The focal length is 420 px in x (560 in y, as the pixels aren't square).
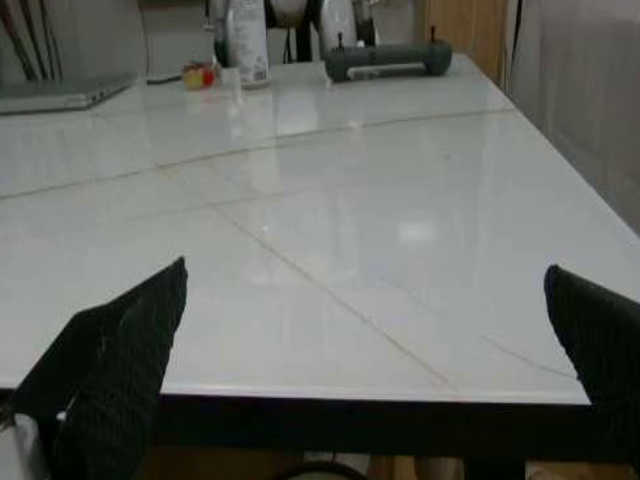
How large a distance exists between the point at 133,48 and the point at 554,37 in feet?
7.362

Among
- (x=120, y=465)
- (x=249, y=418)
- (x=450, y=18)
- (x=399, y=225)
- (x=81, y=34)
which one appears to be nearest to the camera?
(x=120, y=465)

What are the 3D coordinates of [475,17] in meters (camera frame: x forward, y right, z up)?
(2.061, 0.749, 0.804)

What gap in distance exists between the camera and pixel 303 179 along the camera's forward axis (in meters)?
0.424

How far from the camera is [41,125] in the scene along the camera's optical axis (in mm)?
686

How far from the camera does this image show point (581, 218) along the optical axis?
1.043 feet

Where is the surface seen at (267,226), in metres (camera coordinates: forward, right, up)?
(0.354, -0.044, 0.009)

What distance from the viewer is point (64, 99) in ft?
2.433

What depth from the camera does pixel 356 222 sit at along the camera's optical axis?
1.138 ft

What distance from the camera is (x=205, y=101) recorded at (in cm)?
72.4

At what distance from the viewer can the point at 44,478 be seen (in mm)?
66

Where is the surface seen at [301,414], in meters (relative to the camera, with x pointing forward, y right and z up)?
(0.222, -0.010, -0.070)

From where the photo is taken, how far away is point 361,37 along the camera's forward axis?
3.627 ft

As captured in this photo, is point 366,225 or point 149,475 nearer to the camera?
point 366,225

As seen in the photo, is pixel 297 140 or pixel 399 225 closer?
pixel 399 225

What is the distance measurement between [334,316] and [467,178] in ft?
0.669

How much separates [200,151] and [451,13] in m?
1.882

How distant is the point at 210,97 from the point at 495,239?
56.1 centimetres

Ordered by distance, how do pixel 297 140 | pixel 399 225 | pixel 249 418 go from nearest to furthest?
pixel 249 418
pixel 399 225
pixel 297 140

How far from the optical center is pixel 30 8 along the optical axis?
94.76 inches

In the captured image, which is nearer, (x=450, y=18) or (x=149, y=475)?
(x=149, y=475)

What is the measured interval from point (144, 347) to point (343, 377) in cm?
13.8

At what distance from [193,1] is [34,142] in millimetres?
2075
